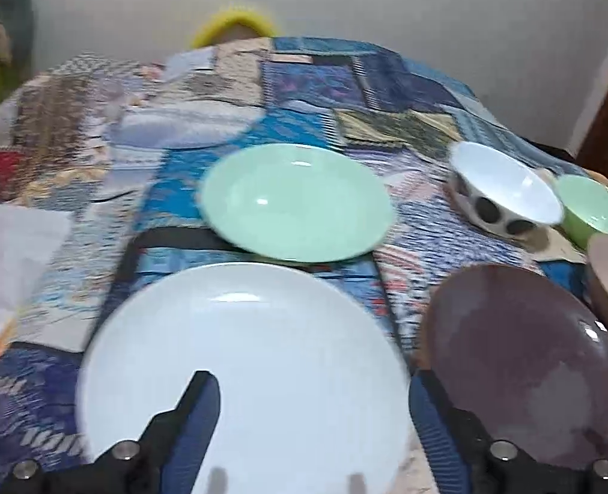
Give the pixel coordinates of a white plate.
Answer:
[250,407]

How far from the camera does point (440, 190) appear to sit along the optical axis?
0.384 metres

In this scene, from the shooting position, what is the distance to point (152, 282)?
26.2 cm

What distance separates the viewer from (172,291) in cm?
24.3

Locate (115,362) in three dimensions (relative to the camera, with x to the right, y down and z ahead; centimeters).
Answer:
(-11.6, 6.8, 19.7)

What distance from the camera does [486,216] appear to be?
0.332m

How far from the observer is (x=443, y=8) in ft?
4.377

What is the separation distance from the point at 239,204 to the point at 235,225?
0.037 metres

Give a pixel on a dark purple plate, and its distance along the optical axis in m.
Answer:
(526,359), 0.228 m

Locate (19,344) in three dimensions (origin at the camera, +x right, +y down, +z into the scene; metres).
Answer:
(-0.220, 0.067, 0.214)

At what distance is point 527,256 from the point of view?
12.41 inches

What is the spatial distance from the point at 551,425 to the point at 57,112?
973 mm

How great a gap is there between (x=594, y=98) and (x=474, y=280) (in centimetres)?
242.0

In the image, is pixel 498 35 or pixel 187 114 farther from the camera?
pixel 498 35

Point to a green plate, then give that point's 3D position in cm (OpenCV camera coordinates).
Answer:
[298,208], at (-0.5, -3.6, 35.0)

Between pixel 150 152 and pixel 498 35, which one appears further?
pixel 498 35

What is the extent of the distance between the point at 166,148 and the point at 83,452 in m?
0.466

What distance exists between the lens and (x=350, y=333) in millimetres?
239

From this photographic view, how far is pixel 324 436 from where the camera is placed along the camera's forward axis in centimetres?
18.9

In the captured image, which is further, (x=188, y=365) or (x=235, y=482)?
(x=188, y=365)
